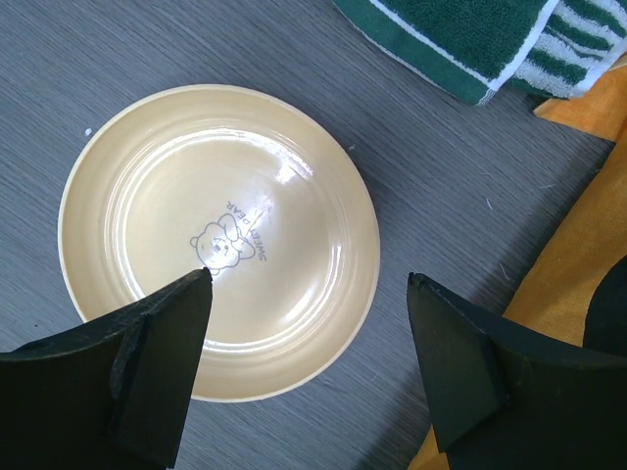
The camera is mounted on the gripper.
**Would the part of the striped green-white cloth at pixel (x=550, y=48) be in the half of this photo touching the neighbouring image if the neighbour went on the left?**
no

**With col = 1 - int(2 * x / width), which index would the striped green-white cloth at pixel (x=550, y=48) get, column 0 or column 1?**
column 0

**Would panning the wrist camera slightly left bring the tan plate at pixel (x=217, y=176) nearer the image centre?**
yes

